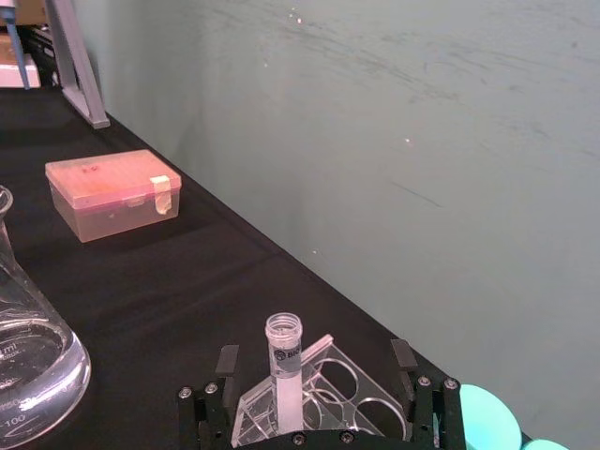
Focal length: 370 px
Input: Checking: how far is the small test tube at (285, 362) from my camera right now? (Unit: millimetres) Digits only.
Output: 186
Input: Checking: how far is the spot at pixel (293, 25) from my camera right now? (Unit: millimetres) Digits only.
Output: 744
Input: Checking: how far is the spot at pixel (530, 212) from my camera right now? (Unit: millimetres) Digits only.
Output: 558
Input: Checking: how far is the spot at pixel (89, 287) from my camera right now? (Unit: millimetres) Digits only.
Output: 333
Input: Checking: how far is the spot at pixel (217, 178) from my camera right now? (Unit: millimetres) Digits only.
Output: 1096
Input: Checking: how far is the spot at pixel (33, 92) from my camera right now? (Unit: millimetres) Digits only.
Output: 660
